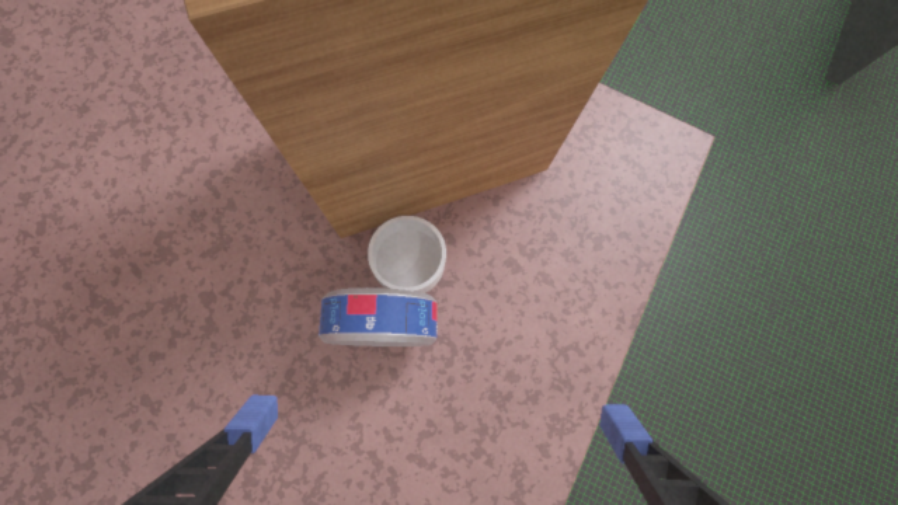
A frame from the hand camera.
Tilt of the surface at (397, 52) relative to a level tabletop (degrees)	90
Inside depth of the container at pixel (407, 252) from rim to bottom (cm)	3
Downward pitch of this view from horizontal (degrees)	76
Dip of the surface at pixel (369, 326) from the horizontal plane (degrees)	2
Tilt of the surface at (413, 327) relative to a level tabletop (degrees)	39
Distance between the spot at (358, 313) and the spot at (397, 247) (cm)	11
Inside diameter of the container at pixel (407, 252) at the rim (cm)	6
